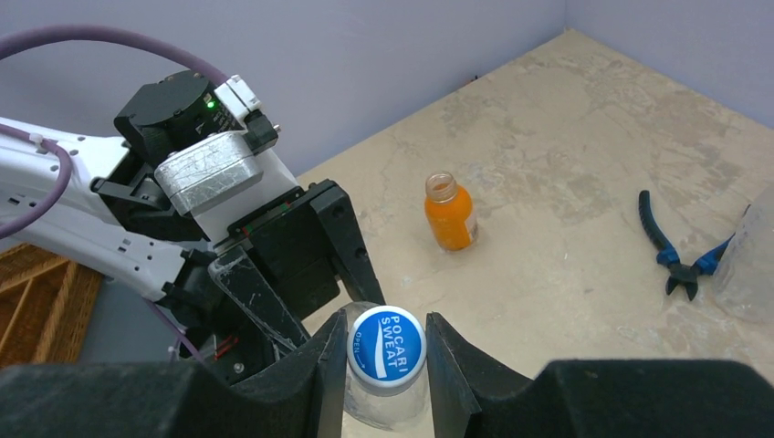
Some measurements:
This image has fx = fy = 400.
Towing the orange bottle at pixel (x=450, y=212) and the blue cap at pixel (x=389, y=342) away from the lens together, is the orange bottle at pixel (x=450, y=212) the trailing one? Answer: no
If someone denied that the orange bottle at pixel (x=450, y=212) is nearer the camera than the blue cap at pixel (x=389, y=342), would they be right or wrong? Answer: right
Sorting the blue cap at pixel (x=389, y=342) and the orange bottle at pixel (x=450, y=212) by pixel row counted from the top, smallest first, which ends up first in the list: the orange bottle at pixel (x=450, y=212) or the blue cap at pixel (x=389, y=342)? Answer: the orange bottle
